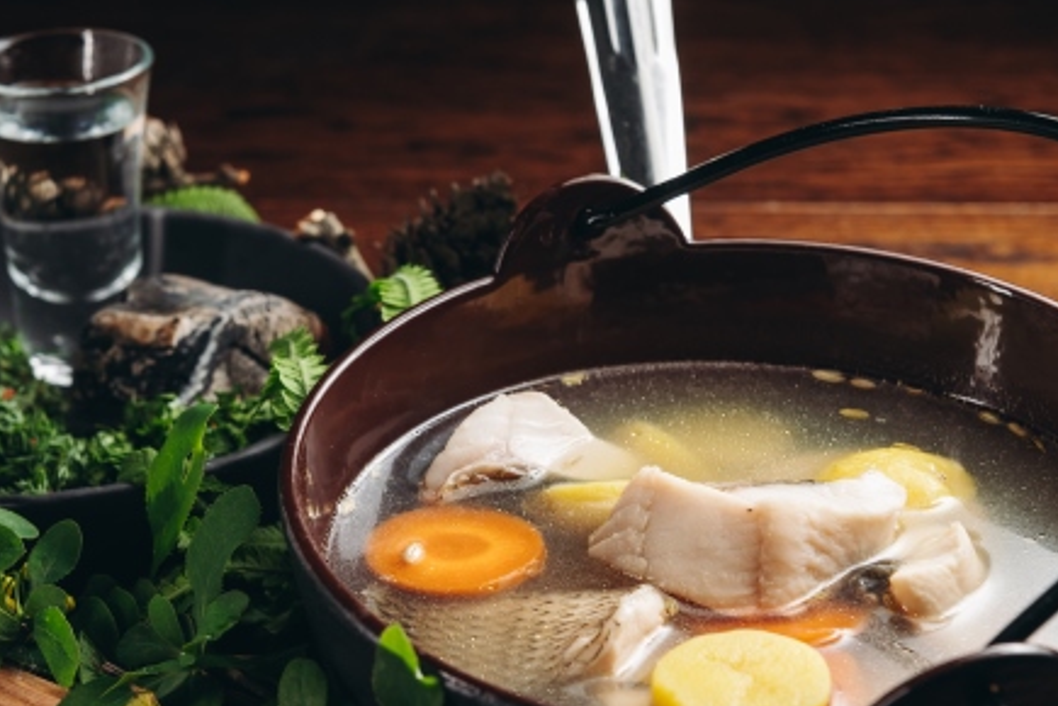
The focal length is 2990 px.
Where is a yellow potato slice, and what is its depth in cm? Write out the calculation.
Location: (743, 685)
Endpoints: (650, 685), (830, 687)
Span in the image = sqrt((830 - 650)^2 + (687 - 685)^2) = 180 px
Real span: about 3.3 cm
Distance = focal length * real span / span in the image = 2990 * 3.3 / 180 = 54.8 cm
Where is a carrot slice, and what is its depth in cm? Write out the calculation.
Location: (456, 551)
Endpoints: (366, 551), (546, 551)
Span in the image = 546 - 366 = 180 px
Real span: about 3.6 cm
Distance = focal length * real span / span in the image = 2990 * 3.6 / 180 = 59.8 cm
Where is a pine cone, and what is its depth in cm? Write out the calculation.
Location: (456, 232)
Endpoints: (385, 273), (511, 198)
Span in the image = sqrt((511 - 385)^2 + (273 - 198)^2) = 147 px
Real span: about 3.7 cm
Distance = focal length * real span / span in the image = 2990 * 3.7 / 147 = 75.3 cm
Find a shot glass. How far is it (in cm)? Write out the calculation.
Location: (62, 174)
Endpoints: (59, 30), (66, 383)
Span in the image = sqrt((66 - 59)^2 + (383 - 30)^2) = 353 px
Real span: about 9.2 cm
Distance = focal length * real span / span in the image = 2990 * 9.2 / 353 = 77.9 cm
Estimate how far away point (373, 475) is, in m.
0.63
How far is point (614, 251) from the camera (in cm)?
64.2
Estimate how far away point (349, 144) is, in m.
0.99
